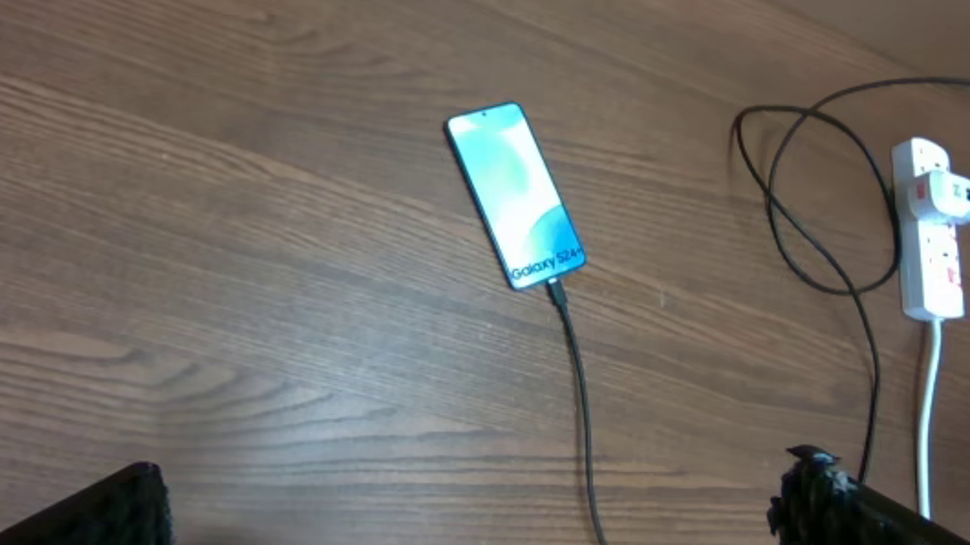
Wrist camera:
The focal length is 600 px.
Input: Next: overall length of the phone. (in meters) Number only.
Output: 0.153
Input: What's the distance from my viewpoint to the phone? (in meters) Number only.
Output: 0.507
